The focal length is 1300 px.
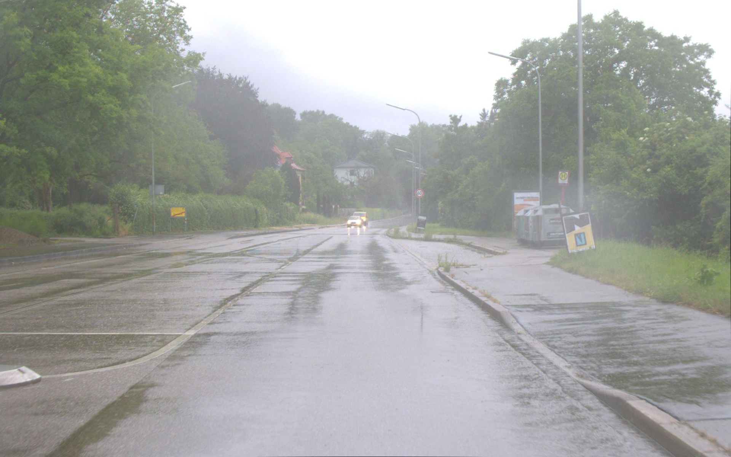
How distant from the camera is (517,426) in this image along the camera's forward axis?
29.5 ft

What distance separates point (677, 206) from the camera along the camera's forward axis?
149 ft

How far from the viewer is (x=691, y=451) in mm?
7732

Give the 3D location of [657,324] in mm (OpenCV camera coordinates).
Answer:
(3438, 1164, 15217)

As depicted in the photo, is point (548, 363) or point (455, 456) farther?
point (548, 363)

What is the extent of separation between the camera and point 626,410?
31.2 feet

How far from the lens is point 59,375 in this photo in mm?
11145

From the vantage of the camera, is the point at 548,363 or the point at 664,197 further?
the point at 664,197

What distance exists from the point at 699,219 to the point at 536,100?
26424mm

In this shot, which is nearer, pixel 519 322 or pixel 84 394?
pixel 84 394

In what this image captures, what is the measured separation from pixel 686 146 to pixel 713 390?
3743cm

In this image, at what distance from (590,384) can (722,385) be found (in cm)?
129

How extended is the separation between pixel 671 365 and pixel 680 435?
4.00 meters

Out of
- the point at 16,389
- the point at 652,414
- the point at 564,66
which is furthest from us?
the point at 564,66

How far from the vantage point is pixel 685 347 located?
12940mm

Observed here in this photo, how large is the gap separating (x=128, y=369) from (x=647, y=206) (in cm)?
3522

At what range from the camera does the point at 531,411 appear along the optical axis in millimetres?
9757

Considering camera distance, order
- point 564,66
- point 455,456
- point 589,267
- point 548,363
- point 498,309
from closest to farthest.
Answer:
point 455,456, point 548,363, point 498,309, point 589,267, point 564,66

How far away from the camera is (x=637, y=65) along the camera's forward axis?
7071 centimetres

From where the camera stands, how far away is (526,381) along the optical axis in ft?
36.2

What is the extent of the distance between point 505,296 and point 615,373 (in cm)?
797

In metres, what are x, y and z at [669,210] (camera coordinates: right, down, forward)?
(10.62, -0.45, 45.29)

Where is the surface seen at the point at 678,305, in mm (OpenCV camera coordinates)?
(4244, 1099, 17543)
